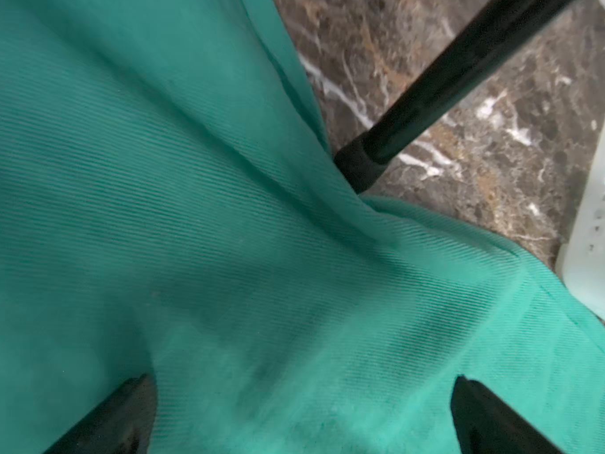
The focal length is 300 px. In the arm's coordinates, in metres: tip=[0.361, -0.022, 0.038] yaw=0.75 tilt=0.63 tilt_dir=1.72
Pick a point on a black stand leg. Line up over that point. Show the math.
Black stand leg: pixel (466, 68)
Where the gripper would land: (287, 365)
Gap right in the picture ≈ 0.027 m
Gap up in the picture ≈ 0.086 m
Picture right, in the arm's axes = (cos(yaw), sin(yaw)) = (cos(0.75), sin(0.75)) = (0.732, 0.682)
Picture up, in the arm's axes = (-sin(yaw), cos(yaw)) = (-0.682, 0.732)
Move = gap right × picture right + gap up × picture up = 0.027 × (0.732, 0.682) + 0.086 × (-0.682, 0.732) = (-0.039, 0.081) m
Target = tip + move = (0.361, -0.022) + (-0.039, 0.081) = (0.322, 0.059) m
Length of the move = √((-0.039)² + 0.081²) = 0.090 m
Already lined up (within 0.02 m)? 0.090 ≥ 0.02, so no
